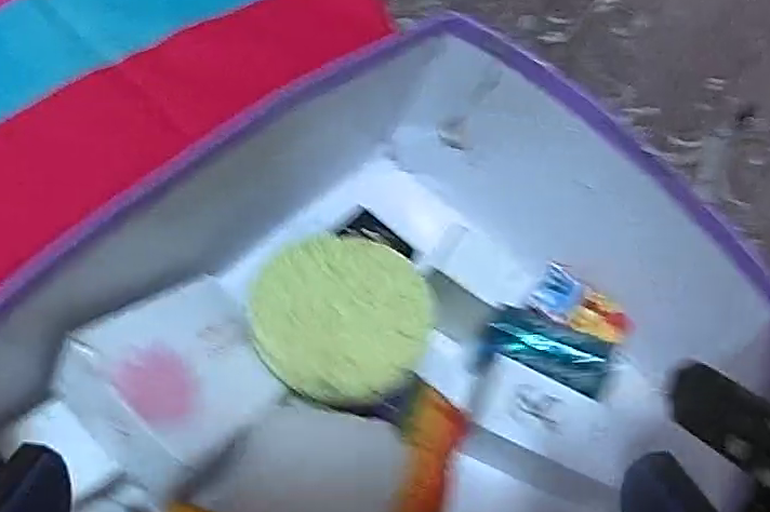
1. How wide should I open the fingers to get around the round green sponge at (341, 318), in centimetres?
7.9 centimetres
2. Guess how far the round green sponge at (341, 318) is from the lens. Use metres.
0.290 metres
